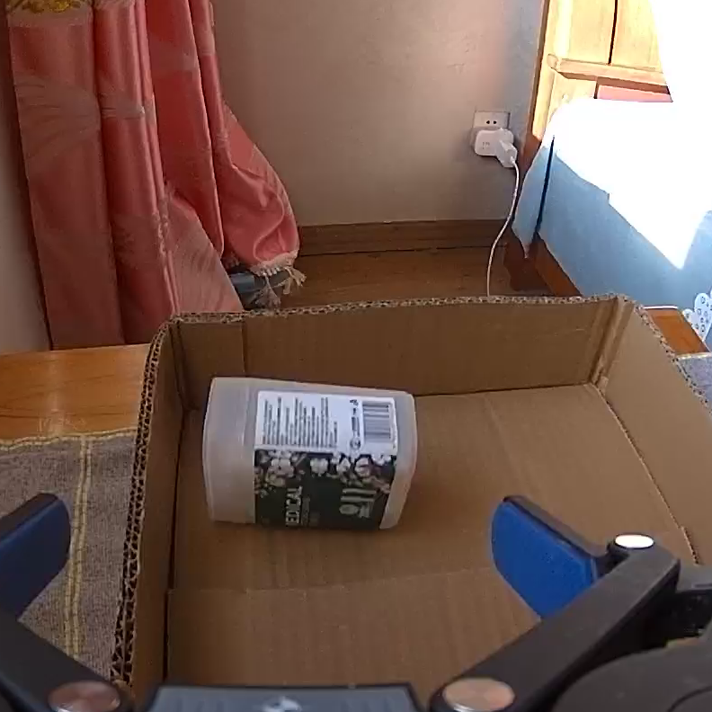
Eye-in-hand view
Question: Depth reading at the white bottle at pixel (x=308, y=455) (m)? Roughly is fine.
Answer: ~0.25m

Question: From where this photo was taken, how far away is the cardboard box at pixel (x=639, y=423) (m)? Roughly is fine.
Answer: ~0.32m

Question: Before the grasp: does the white bottle at pixel (x=308, y=455) fit within a 0.1m grip aperture? Write 1 for yes and 0 for no.
Answer: 1

